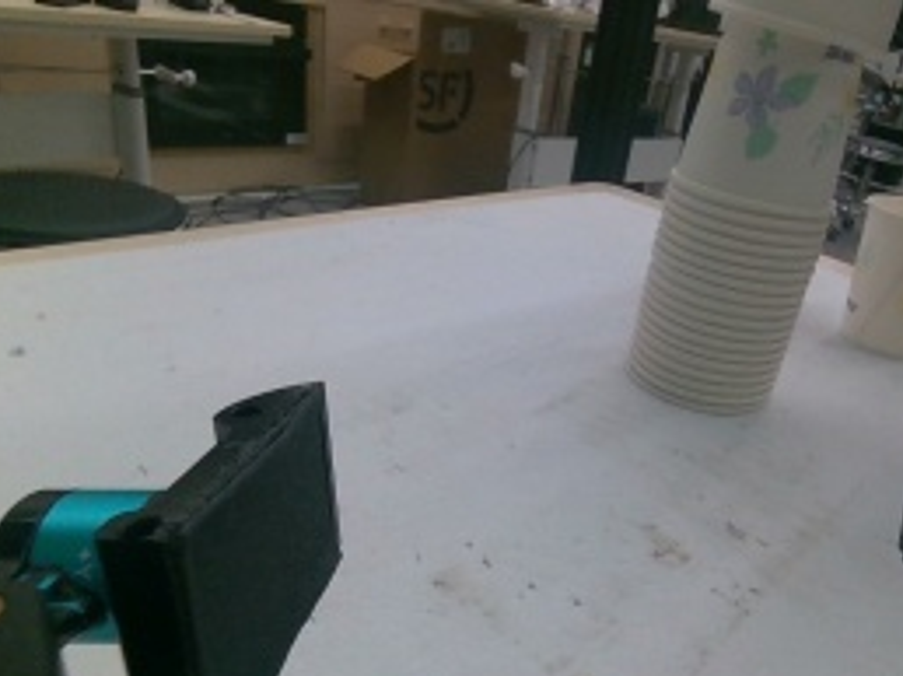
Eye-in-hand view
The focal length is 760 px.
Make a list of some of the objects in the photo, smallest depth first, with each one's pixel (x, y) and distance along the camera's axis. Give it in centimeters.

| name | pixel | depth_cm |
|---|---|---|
| white paper cup | [775, 106] | 29.0 |
| stacked paper cups | [743, 225] | 30.8 |
| cardboard box | [439, 89] | 252.5 |

